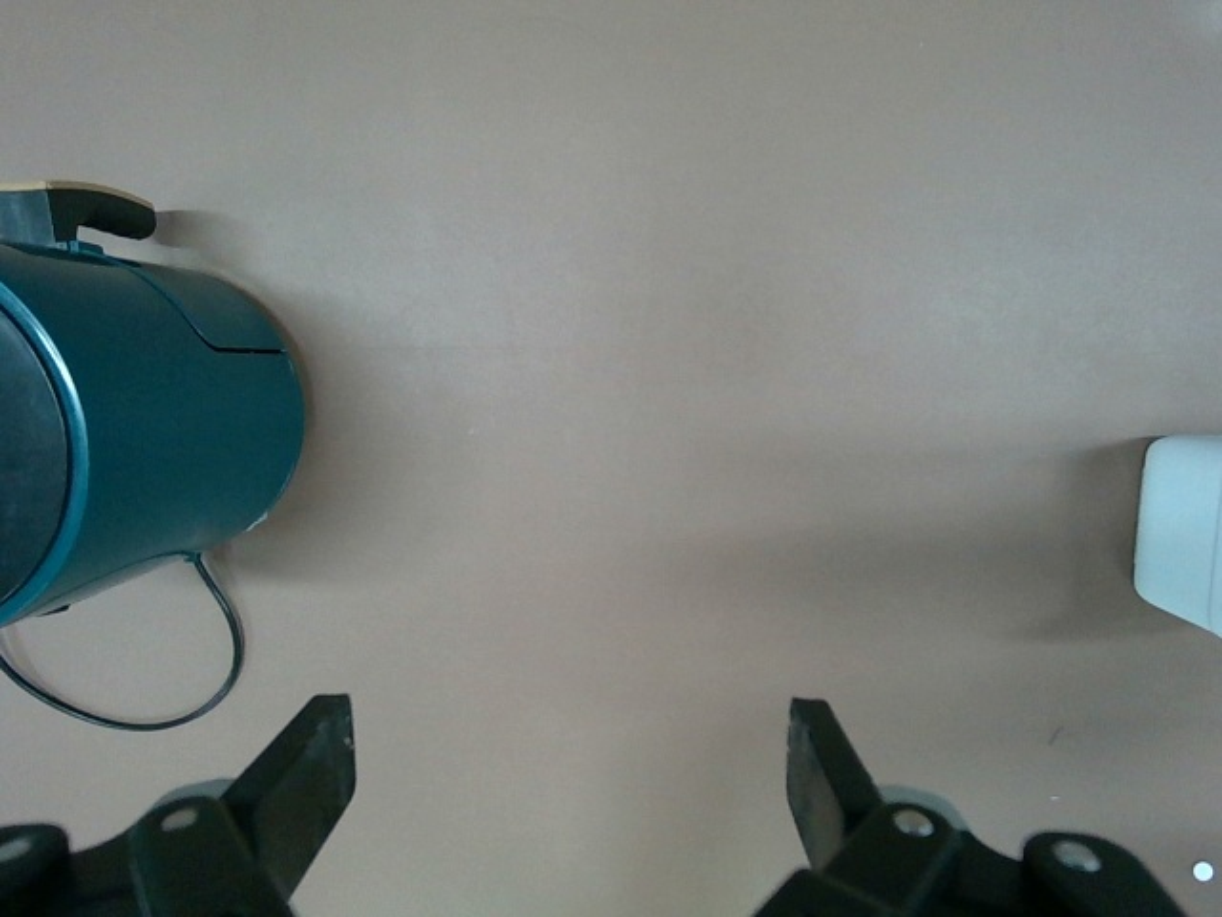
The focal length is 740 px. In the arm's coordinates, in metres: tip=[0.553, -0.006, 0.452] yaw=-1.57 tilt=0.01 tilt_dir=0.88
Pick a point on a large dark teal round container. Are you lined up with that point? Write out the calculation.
Large dark teal round container: at (155, 415)
Going straight down, the gripper lands at: (611, 498)
Error right in the picture ≈ -0.252 m
Error up in the picture ≈ 0.075 m
Picture right, in the arm's axes = (cos(yaw), sin(yaw)) = (cos(-1.57), sin(-1.57)) = (0.001, -1.000)
Picture up, in the arm's axes = (-sin(yaw), cos(yaw)) = (1.000, 0.001)
Move = error right × picture right + error up × picture up = -0.252 × (0.001, -1.000) + 0.075 × (1.000, 0.001) = (0.075, 0.252) m
New position = tip + move = (0.553, -0.006) + (0.075, 0.252) = (0.628, 0.246) m
Length of the move = √(0.075² + 0.252²) = 0.263 m
Lined up (within 0.02 m)? 0.263 ≥ 0.02, so no
